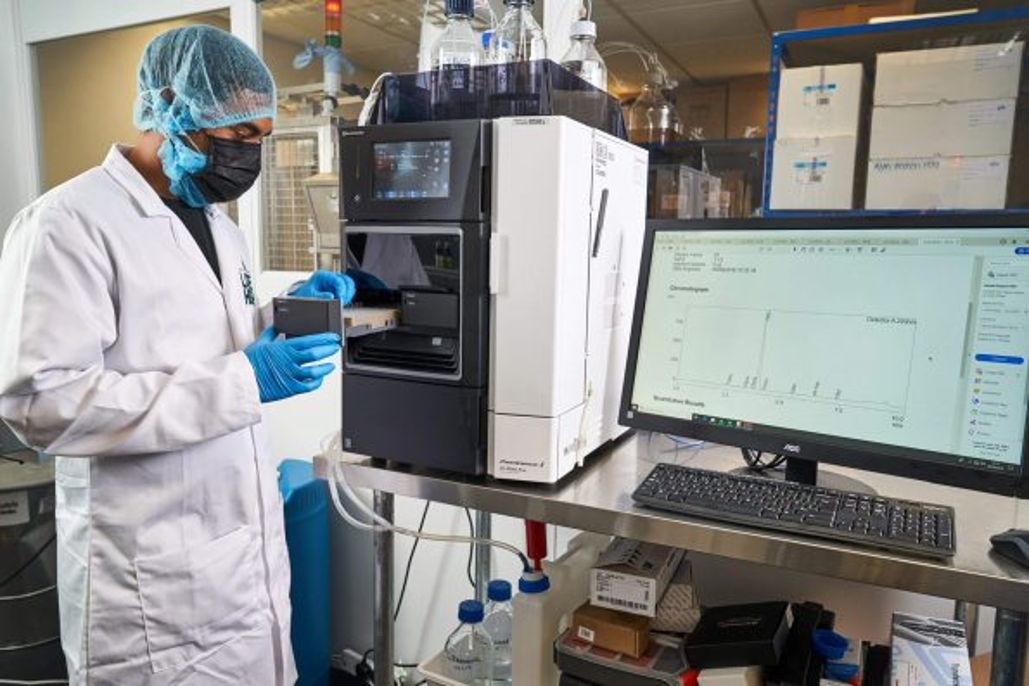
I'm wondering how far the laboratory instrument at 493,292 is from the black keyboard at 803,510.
around 55 centimeters
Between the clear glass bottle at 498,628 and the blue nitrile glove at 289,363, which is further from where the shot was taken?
the clear glass bottle
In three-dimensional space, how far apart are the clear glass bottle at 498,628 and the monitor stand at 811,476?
around 73 centimeters
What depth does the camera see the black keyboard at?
around 130 centimeters
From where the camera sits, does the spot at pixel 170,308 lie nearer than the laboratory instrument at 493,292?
no
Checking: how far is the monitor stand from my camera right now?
around 144 centimeters
